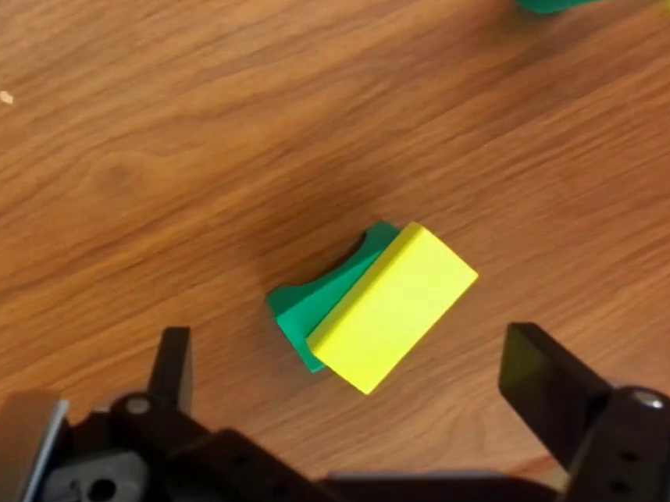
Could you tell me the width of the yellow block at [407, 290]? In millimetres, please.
Probably around 31 mm.

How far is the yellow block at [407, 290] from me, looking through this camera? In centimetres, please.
Depth: 20.9 cm.

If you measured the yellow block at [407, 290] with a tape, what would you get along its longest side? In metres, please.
Roughly 0.062 m at its longest.

